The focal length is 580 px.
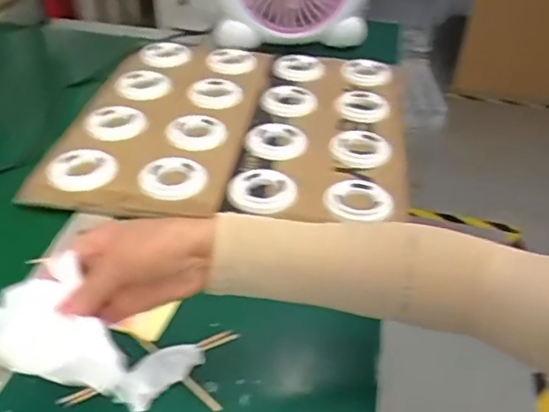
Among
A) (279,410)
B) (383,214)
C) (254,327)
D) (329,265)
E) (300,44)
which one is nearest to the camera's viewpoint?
(329,265)

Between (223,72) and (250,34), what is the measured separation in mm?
167

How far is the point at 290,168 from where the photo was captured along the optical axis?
27.95 inches

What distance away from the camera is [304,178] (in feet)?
2.307

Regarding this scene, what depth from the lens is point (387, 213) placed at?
0.649 metres

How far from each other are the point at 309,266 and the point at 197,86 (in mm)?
531

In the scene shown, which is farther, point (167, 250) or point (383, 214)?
point (383, 214)

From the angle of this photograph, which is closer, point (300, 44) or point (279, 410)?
point (279, 410)

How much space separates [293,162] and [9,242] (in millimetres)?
453

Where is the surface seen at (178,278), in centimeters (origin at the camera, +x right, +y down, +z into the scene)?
(-6.6, 5.0, 40.4)

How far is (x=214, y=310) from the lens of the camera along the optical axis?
0.517m

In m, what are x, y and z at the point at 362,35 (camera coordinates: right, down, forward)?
(0.183, -0.354, 1.213)

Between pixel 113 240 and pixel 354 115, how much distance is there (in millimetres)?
526

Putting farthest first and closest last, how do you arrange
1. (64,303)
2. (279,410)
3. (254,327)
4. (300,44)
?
(300,44) → (254,327) → (279,410) → (64,303)

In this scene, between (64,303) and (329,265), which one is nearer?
(64,303)

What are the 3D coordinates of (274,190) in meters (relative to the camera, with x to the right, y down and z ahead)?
(0.000, -0.018, 0.686)

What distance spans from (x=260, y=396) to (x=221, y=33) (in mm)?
784

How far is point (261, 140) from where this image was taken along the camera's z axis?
0.764 meters

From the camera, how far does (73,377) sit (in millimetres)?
391

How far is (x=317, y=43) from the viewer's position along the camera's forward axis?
109.5cm

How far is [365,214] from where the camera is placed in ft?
2.067

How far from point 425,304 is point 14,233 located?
659 mm

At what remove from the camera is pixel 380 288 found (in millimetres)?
426
